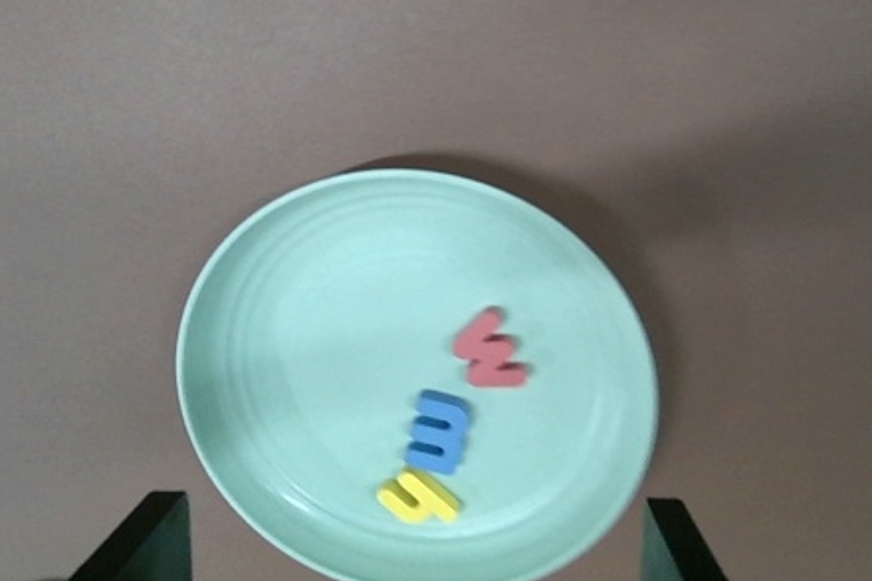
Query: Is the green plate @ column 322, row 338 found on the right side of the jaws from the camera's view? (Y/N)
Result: N
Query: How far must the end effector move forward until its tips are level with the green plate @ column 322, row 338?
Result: 17.2 cm.
